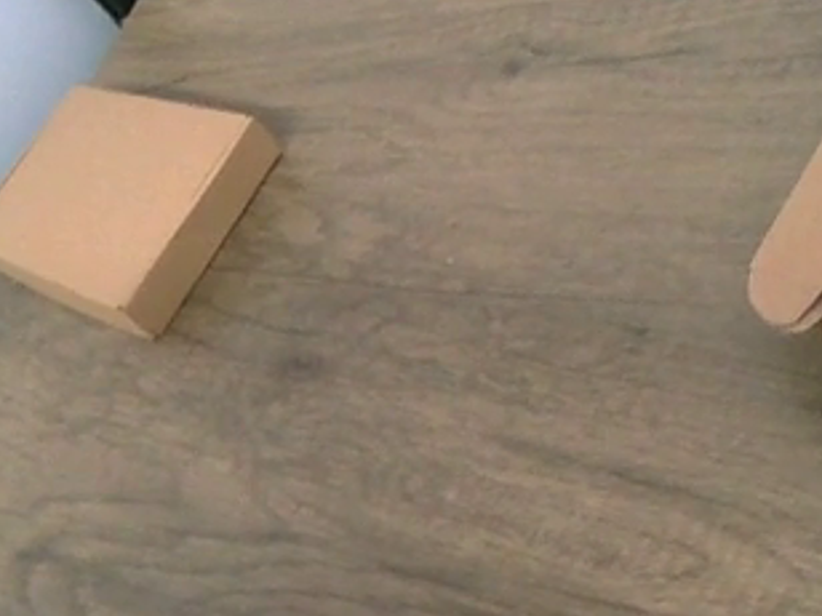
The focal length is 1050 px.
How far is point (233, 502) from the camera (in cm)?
50.1
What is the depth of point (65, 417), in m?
0.598
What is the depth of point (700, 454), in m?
0.390
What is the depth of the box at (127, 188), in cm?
62.9
